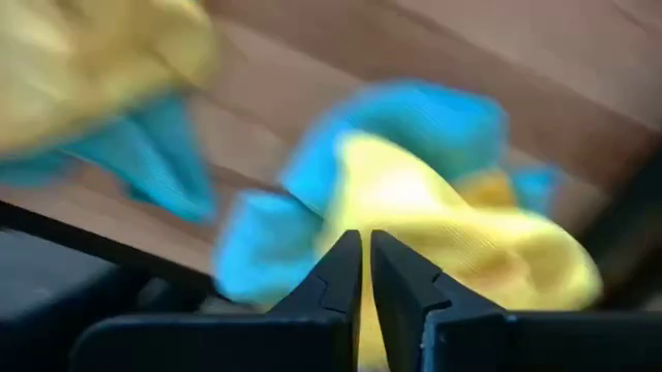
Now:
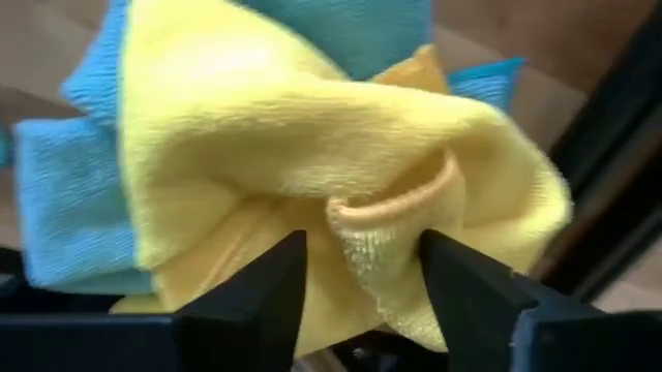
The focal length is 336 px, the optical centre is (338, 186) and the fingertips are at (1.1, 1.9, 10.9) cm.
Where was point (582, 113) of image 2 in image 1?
[604, 210]
